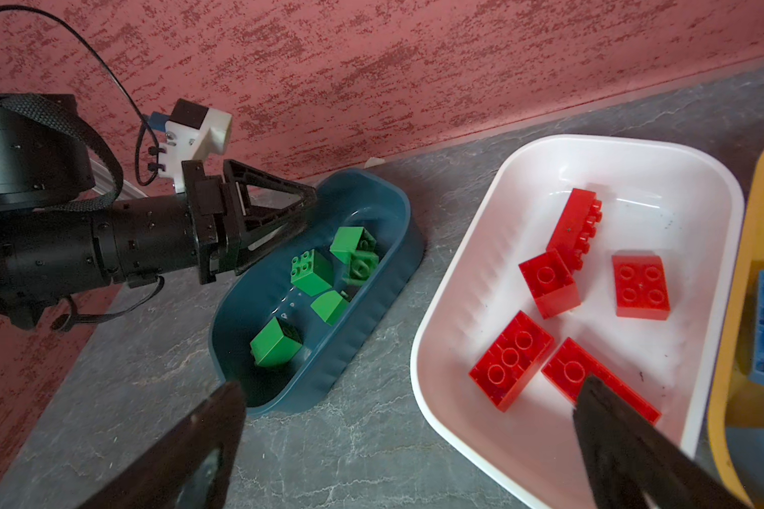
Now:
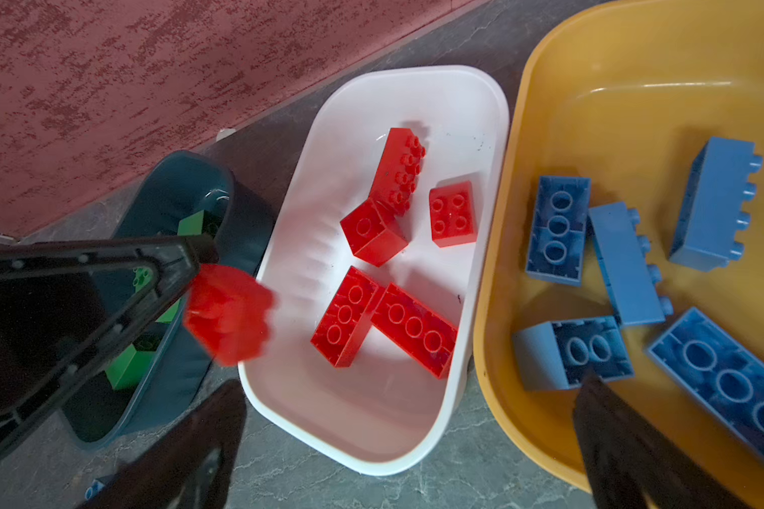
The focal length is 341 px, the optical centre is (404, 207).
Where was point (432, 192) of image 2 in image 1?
[616, 258]
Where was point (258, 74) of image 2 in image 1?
[424, 117]
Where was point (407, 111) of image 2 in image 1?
[594, 175]
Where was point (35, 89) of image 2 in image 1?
[249, 97]
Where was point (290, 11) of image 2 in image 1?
[476, 69]
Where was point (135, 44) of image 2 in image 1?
[340, 76]
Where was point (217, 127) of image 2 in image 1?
[369, 154]
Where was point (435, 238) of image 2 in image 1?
[621, 305]
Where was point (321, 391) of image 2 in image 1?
[474, 429]
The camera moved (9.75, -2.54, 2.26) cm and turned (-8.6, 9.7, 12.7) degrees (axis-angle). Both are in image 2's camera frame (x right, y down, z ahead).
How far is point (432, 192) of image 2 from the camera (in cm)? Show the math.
Match in image 1: (616, 258)
Lens distortion: small
Corrected for the turn = (616, 258) rotated by (8.6, -9.7, -12.7) degrees = (543, 167)
Disparity in x = 543 - 432 = 111 px
Pixels from centre = 543 - 404 = 139 px
Depth = (focal length * move right - pixels from centre * move ahead) / disparity = (341 * 9.75 - 139 * 2.26) / 111 = (3324.75 - 314.14) / 111 = 3010.61 / 111 = 27.1 cm
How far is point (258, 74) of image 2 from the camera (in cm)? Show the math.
Match in image 1: (424, 117)
Lens distortion: small, but non-square pixels can throw off triangulation
Depth by eye ~ 42.1 cm
